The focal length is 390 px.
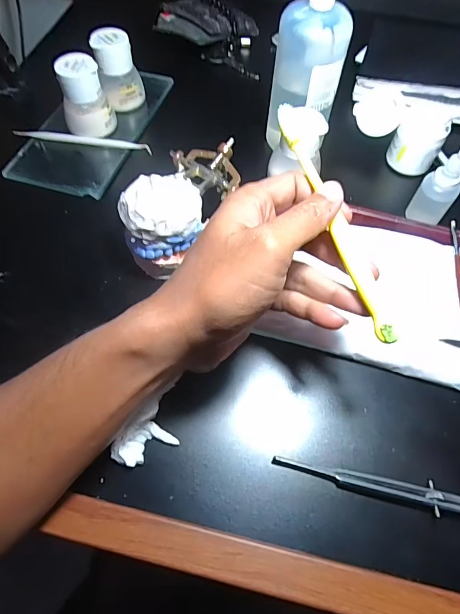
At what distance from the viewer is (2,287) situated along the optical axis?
0.318 meters

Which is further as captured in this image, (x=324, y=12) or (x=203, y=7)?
(x=203, y=7)

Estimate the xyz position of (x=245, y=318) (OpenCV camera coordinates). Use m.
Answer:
(0.008, 0.006, 0.195)

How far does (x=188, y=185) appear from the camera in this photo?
0.296m

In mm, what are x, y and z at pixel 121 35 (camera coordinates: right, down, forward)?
(-106, -268, 380)

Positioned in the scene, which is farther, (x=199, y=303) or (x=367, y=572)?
(x=367, y=572)

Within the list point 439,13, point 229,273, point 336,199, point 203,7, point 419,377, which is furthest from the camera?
point 439,13

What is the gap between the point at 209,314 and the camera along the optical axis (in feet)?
0.626

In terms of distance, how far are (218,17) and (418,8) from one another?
27.3cm

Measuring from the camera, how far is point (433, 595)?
0.715 feet

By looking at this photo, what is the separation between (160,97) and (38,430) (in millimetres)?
383

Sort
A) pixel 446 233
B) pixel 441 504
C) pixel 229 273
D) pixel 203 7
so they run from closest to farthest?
pixel 229 273 < pixel 441 504 < pixel 446 233 < pixel 203 7

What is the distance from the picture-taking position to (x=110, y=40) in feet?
1.227

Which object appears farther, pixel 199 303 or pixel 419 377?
pixel 419 377

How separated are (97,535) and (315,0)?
0.407 meters

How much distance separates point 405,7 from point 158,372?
59.4 centimetres

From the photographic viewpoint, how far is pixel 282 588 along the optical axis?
0.217 metres

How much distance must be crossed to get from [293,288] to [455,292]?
16.0cm

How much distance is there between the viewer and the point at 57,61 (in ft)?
1.148

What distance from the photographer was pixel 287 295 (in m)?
0.245

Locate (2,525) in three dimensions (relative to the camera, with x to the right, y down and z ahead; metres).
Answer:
(-0.117, 0.112, 0.198)

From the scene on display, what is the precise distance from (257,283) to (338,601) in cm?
18.7

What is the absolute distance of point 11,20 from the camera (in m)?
0.553
